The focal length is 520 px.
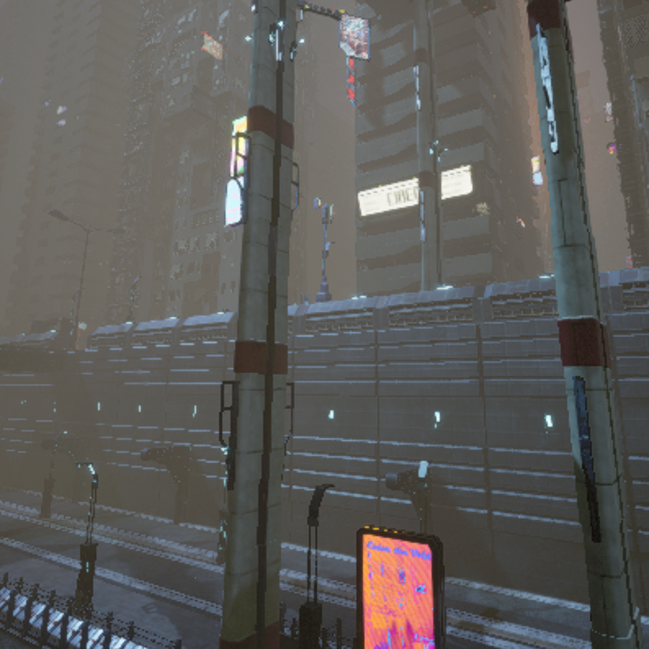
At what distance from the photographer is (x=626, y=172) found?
34.1 m

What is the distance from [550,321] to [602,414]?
13554 mm

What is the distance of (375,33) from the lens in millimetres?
46649

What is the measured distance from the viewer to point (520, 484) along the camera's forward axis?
2483 centimetres

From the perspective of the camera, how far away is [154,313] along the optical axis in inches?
2567

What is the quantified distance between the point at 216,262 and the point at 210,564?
1588 inches

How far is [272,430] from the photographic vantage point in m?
18.9

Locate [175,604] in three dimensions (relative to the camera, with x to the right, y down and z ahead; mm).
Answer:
(-6095, 11332, 23547)

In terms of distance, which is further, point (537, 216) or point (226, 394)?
point (537, 216)

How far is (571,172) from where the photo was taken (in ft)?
41.6

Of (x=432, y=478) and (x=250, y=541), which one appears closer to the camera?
(x=250, y=541)

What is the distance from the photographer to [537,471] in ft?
80.9

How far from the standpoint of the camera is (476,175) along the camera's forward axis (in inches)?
1551

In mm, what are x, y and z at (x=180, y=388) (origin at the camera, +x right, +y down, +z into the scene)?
(-10364, 4351, 39219)

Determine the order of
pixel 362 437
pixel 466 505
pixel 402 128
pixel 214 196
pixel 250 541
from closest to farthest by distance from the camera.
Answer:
pixel 250 541 < pixel 466 505 < pixel 362 437 < pixel 402 128 < pixel 214 196

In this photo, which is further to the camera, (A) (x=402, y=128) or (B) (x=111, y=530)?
(A) (x=402, y=128)

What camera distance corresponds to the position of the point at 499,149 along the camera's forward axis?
42872 millimetres

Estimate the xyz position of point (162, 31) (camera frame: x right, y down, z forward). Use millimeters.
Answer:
(-21962, -39849, 67207)

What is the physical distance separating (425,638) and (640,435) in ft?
38.7

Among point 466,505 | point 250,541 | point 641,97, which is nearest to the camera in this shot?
point 250,541

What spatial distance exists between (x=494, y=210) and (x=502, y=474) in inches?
940

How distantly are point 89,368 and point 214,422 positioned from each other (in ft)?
52.5

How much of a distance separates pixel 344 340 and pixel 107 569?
54.2 feet
